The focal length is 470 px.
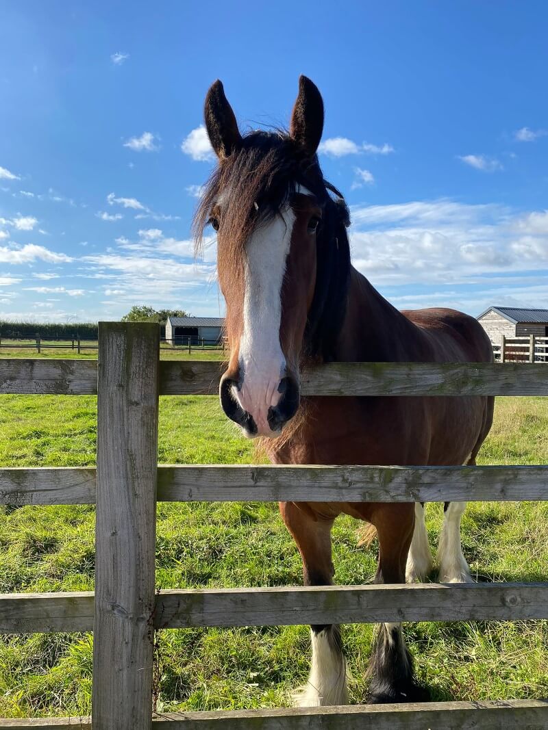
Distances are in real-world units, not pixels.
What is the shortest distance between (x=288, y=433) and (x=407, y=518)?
2.75ft

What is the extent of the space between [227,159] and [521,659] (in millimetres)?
3232

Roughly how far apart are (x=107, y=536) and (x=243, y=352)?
33.9 inches

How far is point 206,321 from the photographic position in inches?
2393

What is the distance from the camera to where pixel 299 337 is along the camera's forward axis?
1.86 metres

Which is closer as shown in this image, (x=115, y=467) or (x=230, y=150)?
(x=115, y=467)

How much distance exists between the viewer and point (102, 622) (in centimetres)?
175

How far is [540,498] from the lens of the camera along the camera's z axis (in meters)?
1.99

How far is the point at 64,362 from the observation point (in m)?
1.80

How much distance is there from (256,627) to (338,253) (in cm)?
255

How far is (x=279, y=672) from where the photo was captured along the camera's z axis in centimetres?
283

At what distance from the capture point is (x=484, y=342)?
5016mm

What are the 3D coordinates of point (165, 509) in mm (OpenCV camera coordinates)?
(-1179, 1569, 5105)

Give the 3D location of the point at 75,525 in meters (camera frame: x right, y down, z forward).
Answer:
(-2.00, 1.62, 4.73)

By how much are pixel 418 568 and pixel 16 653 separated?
3147 millimetres

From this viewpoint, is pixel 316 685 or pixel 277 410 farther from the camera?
pixel 316 685

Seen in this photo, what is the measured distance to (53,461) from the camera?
271 inches

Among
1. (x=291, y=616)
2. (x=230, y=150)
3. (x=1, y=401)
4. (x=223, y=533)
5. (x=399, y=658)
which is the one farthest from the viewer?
(x=1, y=401)

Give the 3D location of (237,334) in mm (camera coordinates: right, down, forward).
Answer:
(-135, -114, 1734)

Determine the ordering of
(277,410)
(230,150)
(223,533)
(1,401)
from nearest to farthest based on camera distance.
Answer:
(277,410)
(230,150)
(223,533)
(1,401)

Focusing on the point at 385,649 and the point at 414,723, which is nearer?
the point at 414,723

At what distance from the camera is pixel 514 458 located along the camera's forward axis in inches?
296

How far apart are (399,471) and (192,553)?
2.82 metres
